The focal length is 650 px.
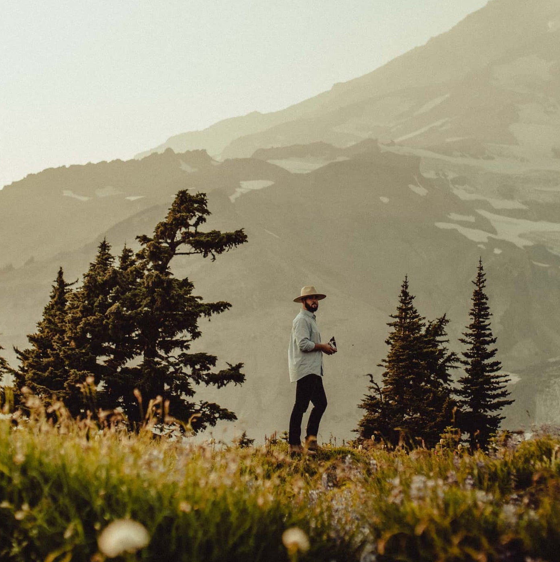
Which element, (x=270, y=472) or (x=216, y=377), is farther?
(x=216, y=377)

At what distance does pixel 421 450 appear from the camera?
673cm

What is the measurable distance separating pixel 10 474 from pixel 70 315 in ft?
73.0

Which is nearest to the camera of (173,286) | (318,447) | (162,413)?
(162,413)

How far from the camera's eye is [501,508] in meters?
4.53

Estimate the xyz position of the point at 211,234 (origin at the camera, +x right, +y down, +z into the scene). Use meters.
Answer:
(-2.41, -1.65, 23.01)

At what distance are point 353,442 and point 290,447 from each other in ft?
24.5

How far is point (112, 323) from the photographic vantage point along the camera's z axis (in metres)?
22.9

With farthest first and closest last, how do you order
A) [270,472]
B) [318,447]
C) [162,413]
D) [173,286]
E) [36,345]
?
[36,345] → [173,286] → [318,447] → [270,472] → [162,413]

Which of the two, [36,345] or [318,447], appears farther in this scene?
[36,345]

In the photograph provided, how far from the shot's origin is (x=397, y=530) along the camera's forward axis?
3984mm

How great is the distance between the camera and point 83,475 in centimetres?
408

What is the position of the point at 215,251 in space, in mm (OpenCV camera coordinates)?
(-2283, -1034, 23209)

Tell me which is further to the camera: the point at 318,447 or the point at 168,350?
the point at 168,350

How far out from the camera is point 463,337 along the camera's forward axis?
60.3 metres

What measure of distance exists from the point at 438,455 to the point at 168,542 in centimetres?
428

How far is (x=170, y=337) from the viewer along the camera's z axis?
75.4 feet

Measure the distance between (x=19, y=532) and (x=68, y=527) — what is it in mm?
462

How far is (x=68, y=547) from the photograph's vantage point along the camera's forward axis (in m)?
3.34

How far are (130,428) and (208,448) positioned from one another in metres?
6.91

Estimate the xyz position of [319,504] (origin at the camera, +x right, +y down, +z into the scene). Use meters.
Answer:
(0.30, 1.70, 5.06)

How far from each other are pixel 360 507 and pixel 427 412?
37.1 m

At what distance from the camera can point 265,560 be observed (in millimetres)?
3930
